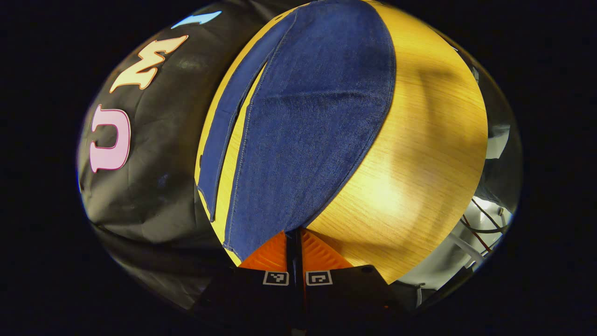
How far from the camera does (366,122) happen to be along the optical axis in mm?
98

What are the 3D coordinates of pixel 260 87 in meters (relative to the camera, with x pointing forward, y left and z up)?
(0.209, 0.064, 0.159)

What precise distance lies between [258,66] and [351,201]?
34.1 centimetres

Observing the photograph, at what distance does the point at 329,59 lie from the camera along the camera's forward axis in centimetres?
11.8

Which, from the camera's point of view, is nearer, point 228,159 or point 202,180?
point 228,159

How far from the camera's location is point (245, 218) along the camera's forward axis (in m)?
0.219

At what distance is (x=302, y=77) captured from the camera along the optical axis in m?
0.145

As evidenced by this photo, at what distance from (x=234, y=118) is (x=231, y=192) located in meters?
0.174

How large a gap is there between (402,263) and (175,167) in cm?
84.4

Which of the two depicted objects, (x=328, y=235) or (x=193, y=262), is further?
(x=193, y=262)

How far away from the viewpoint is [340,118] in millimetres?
115

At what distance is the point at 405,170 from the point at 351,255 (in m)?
0.088

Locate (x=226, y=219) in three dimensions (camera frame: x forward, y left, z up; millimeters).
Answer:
(279, 154, -117)

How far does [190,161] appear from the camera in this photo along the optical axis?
0.600 meters

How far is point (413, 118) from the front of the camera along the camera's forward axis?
7.4 cm

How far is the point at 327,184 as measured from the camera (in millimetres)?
122

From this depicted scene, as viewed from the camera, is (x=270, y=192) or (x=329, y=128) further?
(x=270, y=192)

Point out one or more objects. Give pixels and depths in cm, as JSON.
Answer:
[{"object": "wooden table", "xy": [419, 163], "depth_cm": 7.3}]
